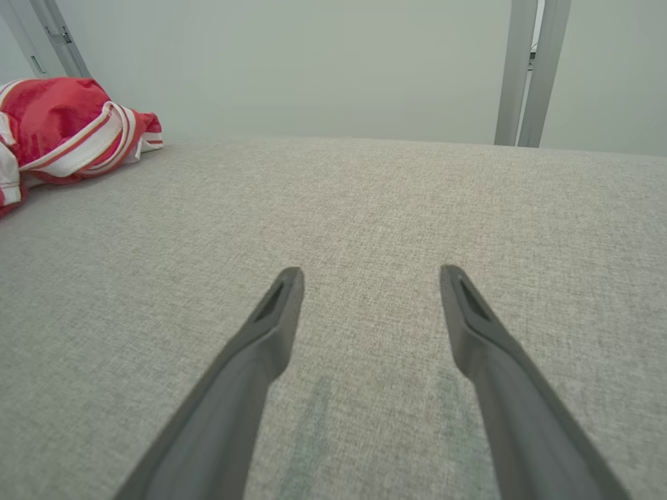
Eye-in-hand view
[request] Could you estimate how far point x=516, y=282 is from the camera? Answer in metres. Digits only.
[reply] 0.155
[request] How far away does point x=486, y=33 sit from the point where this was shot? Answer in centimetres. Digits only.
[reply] 49.1
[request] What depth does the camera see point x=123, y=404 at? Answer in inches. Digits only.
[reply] 5.6
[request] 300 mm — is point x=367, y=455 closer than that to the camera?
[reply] Yes.
